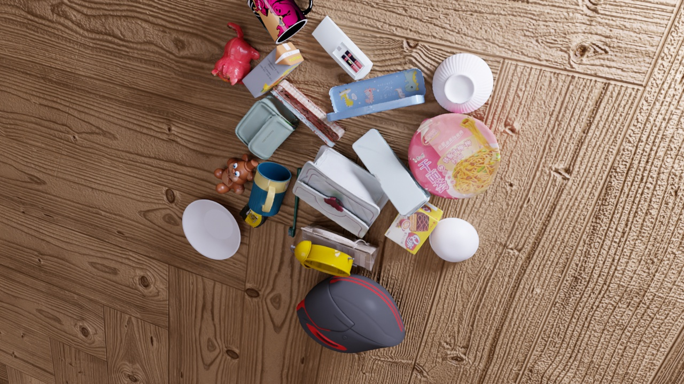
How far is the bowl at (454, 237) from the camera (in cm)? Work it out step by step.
Edge pixels: (429, 240), (479, 240)
Real size: about 11.2 cm
Size in pixels = 479 - 429 = 50 px
Focal length: about 490 px
Distance from the camera = focal length * real size / size in pixels = 490 * 11.2 / 50 = 109.8 cm
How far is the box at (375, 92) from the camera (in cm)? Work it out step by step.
Edge pixels: (331, 103), (424, 84)
Real size: about 19.7 cm
Size in pixels = sqrt((424 - 331)^2 + (103 - 84)^2) = 95 px
Distance from the camera = focal length * real size / size in pixels = 490 * 19.7 / 95 = 101.6 cm
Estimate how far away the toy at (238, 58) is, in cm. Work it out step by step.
Edge pixels: (239, 26), (221, 79)
Real size: about 12.3 cm
Size in pixels = sqrt((239 - 221)^2 + (79 - 26)^2) = 56 px
Distance from the camera = focal length * real size / size in pixels = 490 * 12.3 / 56 = 107.6 cm
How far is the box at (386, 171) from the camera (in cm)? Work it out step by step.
Edge pixels: (359, 137), (418, 209)
Real size: about 19.8 cm
Size in pixels = sqrt((418 - 359)^2 + (209 - 137)^2) = 93 px
Distance from the camera = focal length * real size / size in pixels = 490 * 19.8 / 93 = 104.3 cm
